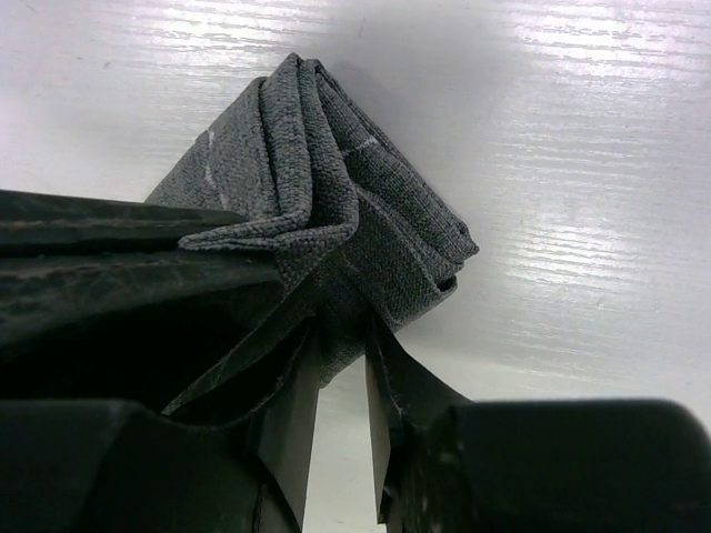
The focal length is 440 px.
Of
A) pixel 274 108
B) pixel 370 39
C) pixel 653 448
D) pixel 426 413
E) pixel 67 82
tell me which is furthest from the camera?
pixel 67 82

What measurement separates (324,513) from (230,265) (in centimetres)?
17.8

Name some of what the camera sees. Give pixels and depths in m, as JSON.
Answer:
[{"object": "white table", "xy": [599, 221], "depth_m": 0.133}]

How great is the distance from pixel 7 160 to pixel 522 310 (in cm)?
19.8

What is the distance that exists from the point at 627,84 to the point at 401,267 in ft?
0.261

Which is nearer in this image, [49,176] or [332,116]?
[332,116]

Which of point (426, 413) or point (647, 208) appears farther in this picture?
point (647, 208)

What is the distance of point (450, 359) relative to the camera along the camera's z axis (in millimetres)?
162

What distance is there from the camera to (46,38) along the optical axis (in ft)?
0.473

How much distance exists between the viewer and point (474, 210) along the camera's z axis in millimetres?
139

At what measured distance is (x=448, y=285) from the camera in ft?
0.470

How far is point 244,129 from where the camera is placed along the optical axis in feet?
0.345

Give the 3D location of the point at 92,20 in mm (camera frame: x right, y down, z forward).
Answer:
(-85, -80, 139)

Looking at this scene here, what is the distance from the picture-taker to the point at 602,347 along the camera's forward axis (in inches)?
5.86

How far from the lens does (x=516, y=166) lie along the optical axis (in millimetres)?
132

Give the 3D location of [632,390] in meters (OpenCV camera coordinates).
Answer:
(0.097, 0.042, 0.153)

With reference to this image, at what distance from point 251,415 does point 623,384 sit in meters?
0.139

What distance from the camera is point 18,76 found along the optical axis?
15.1 centimetres
